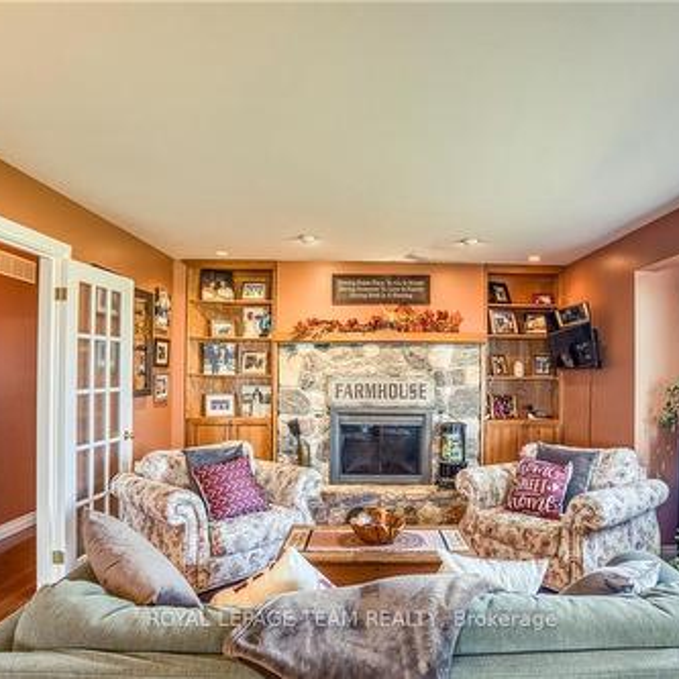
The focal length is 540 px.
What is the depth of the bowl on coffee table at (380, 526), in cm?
290.0
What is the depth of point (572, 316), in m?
4.793
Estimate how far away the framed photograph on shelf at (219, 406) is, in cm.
541.4
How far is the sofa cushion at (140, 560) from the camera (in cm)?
157.6
